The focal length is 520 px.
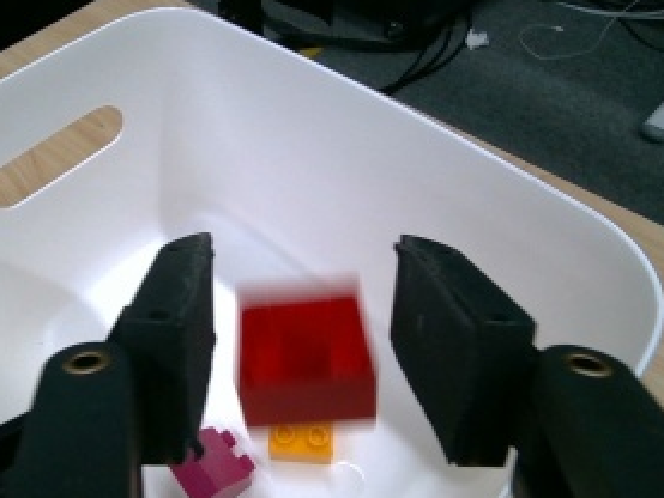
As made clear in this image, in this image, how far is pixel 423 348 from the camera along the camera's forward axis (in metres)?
0.091

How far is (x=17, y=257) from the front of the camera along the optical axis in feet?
0.877

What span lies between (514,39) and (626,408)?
1.728m

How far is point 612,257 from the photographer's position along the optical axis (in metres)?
0.179

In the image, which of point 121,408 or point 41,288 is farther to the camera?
point 41,288

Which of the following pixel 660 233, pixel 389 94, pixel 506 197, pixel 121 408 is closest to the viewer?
pixel 121 408

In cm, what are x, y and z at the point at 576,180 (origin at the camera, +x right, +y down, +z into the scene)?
(54.7, -15.4, 126.6)

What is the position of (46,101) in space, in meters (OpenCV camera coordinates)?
(-0.139, -0.072, 0.239)

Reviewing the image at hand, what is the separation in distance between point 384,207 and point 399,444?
122 millimetres

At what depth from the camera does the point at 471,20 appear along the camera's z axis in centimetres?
165.0

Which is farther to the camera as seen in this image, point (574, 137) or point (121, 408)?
point (574, 137)

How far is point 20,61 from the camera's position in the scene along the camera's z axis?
1.564 feet

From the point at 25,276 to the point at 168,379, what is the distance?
0.253m

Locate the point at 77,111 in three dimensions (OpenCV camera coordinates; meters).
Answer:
(-0.131, -0.071, 0.254)

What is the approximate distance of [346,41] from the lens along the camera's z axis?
1.539m

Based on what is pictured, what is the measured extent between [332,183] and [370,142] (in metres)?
0.041

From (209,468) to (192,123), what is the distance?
0.191 m

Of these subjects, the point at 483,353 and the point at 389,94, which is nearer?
the point at 483,353

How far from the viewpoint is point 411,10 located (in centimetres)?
148.8

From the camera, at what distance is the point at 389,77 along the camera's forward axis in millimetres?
1477

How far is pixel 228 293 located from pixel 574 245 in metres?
0.200

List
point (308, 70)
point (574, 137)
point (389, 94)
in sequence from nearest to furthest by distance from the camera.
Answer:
point (308, 70) < point (574, 137) < point (389, 94)

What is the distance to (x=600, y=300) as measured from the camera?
0.186 m
